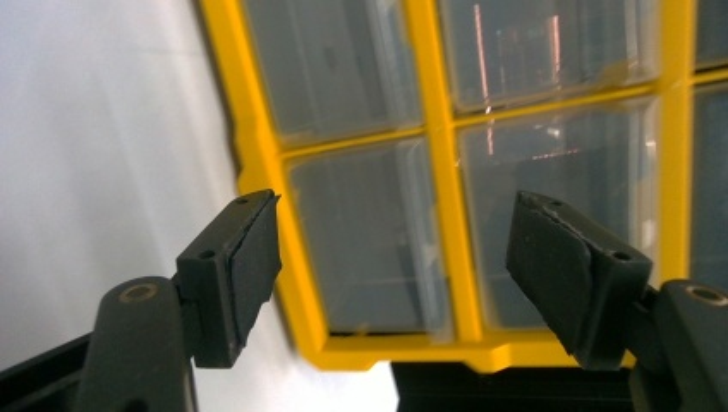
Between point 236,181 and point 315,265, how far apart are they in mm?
66

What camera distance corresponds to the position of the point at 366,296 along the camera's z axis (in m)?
0.218

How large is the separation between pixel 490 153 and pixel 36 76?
178 mm

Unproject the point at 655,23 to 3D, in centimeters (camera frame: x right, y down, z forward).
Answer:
(11.5, -7.2, 14.7)

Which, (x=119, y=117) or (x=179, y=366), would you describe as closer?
(x=179, y=366)

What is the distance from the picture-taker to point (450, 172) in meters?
0.182

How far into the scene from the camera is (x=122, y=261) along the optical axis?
0.463ft

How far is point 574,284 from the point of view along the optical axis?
78mm

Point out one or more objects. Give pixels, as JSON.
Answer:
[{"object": "clear drawer", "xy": [373, 258]}]

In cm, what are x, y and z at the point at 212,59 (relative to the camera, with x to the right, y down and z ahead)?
(-8.3, -8.1, 20.5)

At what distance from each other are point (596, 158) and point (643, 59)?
0.043m

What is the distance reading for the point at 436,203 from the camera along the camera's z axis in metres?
0.188

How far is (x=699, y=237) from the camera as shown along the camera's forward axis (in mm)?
173

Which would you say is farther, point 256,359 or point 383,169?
point 256,359

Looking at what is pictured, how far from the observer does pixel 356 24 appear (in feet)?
0.568

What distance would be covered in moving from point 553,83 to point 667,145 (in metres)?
0.053

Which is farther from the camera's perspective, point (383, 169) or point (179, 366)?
point (383, 169)

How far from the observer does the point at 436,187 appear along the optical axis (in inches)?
7.31
